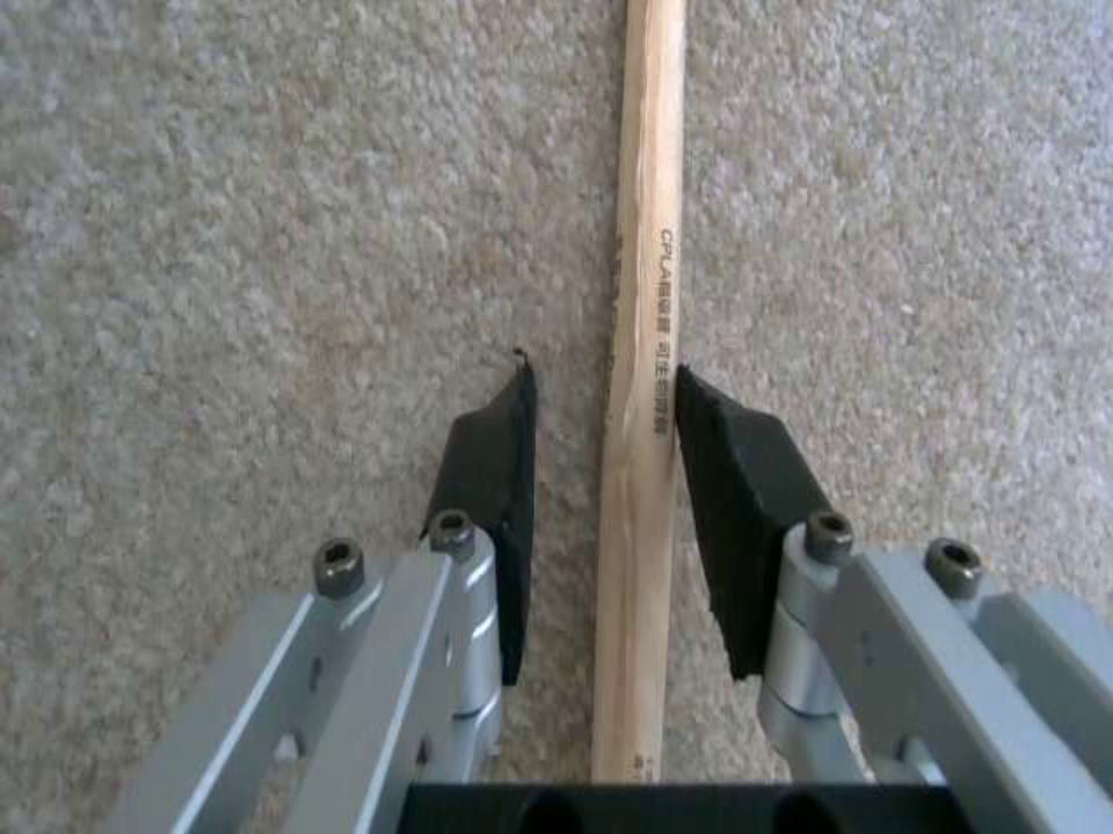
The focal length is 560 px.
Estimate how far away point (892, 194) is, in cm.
16.3
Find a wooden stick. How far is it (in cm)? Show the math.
Position in the image: (640, 346)
Opposite edges: (610, 389), (674, 392)
Span in pixels = √((674 - 610)² + (392 - 389)²) = 64 px
Physical span ≈ 1.4 cm
Depth = focal length · physical span / span in pixels = 560 · 1.4 / 64 = 12.2 cm
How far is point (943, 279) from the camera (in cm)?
16.5
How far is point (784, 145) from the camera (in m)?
0.155
